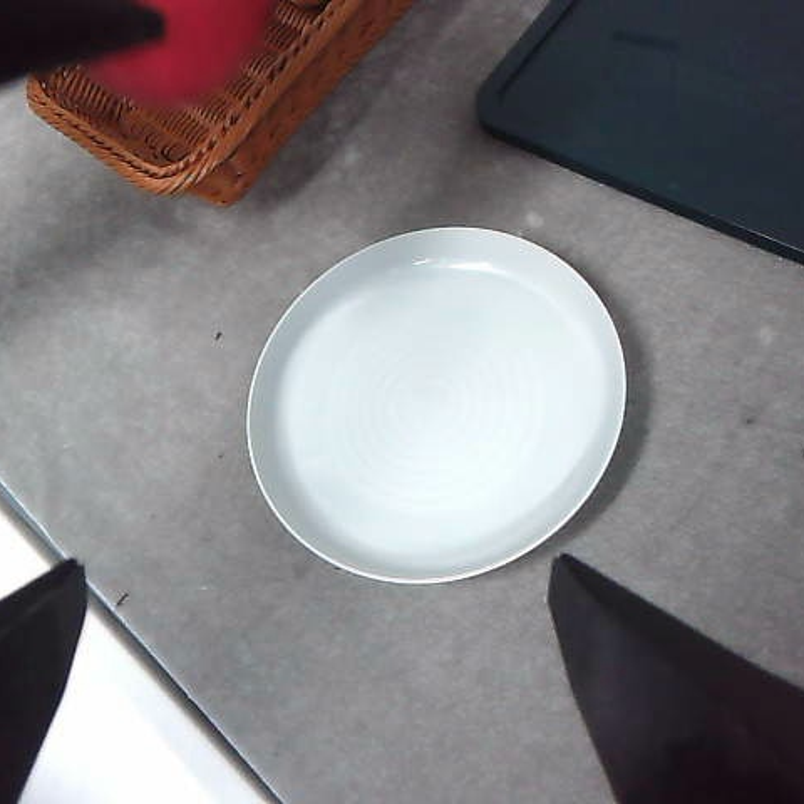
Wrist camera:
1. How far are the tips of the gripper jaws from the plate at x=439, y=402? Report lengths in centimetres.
26.1cm
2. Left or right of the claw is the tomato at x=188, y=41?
left
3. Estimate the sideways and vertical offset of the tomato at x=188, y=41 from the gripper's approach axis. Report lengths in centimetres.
left by 4.6cm / up by 9.3cm
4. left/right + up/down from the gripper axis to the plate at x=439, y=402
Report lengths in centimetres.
right by 6.0cm / down by 6.5cm
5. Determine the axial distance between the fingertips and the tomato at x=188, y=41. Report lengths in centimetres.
18.8cm
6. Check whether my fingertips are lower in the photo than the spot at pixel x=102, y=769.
no
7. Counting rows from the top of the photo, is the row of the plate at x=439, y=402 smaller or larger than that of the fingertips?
smaller
